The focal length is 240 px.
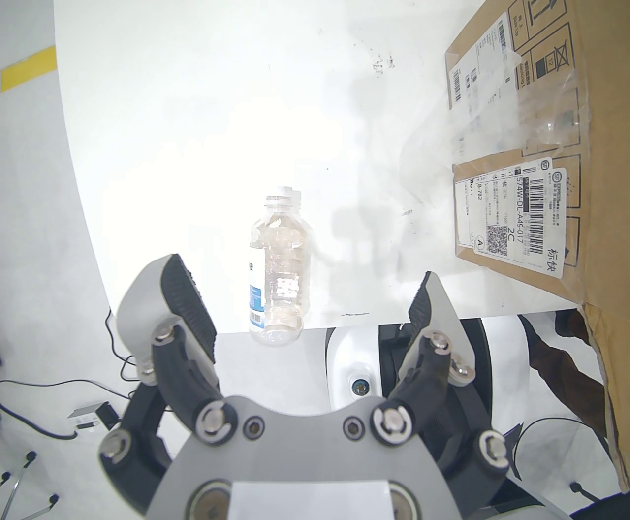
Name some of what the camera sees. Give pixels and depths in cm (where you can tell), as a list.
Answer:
- box (541, 123): 15.2 cm
- clear plastic bottle (280, 266)

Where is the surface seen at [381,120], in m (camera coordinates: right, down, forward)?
(0.088, -0.165, 0.268)

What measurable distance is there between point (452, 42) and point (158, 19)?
1.147 ft

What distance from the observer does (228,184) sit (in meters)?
0.29

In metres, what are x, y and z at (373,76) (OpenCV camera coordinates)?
(0.076, -0.212, 0.258)

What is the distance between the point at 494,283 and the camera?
0.30m

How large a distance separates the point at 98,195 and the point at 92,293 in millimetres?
1046

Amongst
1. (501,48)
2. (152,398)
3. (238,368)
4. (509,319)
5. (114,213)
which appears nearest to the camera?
(152,398)

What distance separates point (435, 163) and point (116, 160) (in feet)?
1.33

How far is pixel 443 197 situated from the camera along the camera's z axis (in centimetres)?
28.1

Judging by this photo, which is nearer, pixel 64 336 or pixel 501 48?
pixel 501 48

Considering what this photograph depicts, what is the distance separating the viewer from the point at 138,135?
0.29 m

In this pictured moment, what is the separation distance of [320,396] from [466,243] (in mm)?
1038

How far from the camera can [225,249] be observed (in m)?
0.31

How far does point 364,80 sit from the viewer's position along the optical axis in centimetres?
26.0

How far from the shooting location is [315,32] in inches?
9.93

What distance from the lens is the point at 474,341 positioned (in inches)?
24.84

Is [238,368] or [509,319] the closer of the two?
[509,319]
